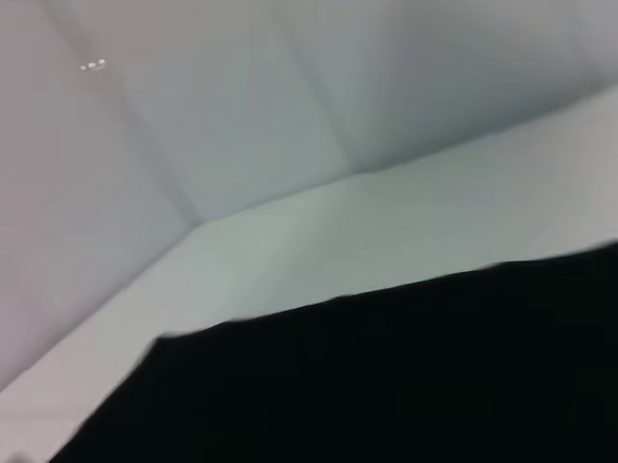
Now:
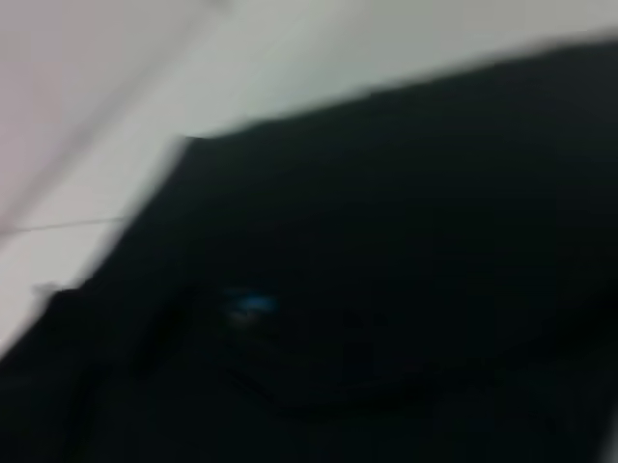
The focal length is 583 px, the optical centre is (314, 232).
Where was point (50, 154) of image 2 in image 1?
[50, 353]
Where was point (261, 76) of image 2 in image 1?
[274, 293]
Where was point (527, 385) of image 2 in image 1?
out of view
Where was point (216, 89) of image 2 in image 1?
[230, 302]
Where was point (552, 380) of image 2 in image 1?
out of view
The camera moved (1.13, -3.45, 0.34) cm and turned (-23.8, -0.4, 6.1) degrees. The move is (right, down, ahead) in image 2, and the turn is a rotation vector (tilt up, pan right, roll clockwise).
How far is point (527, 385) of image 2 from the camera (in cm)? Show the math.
Match in image 1: out of view, so can't triangulate
Estimated depth ≈ 27.2 cm
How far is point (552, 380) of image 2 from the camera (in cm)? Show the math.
Match in image 1: out of view, so can't triangulate
Estimated depth ≈ 26.8 cm
